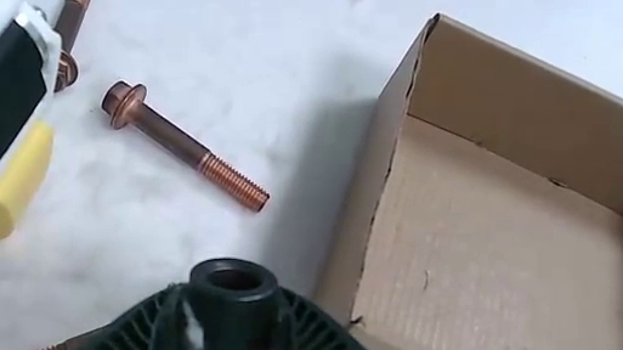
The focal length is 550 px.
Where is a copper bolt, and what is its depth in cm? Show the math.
Pixel: (123, 103)
Edges: (109, 89), (232, 196)
Apparent size = √((232 - 109)² + (196 - 89)²) = 163 px
Real size ≈ 6.1 cm
Distance = focal length × real size / apparent size = 550 × 6.1 / 163 = 20.6 cm
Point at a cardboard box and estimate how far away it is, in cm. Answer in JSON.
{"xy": [479, 265], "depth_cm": 22.1}
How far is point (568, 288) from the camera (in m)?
0.226
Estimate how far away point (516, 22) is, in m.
0.318
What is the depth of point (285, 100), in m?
0.245
